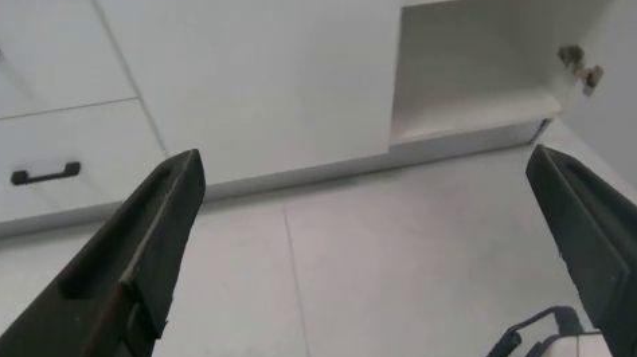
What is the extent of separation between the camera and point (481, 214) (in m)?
0.872

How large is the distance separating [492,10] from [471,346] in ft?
2.462

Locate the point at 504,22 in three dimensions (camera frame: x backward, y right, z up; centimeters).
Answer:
(-98.6, 42.2, 35.4)

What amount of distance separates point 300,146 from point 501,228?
1.385 ft

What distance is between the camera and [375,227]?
86.5cm

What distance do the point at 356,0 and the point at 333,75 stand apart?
12.2cm

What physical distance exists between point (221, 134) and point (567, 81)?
0.663m

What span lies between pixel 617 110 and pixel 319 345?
65.0 cm

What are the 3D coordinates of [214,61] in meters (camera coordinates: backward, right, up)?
(-0.630, -0.145, 0.165)

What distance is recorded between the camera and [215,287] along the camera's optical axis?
0.801 metres

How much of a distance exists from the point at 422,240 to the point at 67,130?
62.7 centimetres

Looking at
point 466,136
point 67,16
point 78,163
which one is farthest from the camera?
point 466,136

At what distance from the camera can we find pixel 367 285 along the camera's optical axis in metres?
0.787

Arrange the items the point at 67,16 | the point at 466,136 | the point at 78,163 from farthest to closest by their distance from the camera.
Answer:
the point at 466,136 → the point at 78,163 → the point at 67,16

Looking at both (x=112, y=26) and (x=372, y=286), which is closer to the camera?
(x=112, y=26)

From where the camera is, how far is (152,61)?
24.22 inches

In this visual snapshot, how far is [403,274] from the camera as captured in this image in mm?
797

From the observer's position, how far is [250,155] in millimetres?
779

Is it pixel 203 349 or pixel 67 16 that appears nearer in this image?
pixel 67 16

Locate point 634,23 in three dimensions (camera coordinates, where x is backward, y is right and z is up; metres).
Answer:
(-0.670, 0.497, 0.244)

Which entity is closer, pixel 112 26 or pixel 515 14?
pixel 112 26

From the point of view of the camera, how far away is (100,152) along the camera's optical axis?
0.719 meters

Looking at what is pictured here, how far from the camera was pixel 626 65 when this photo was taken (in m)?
0.704
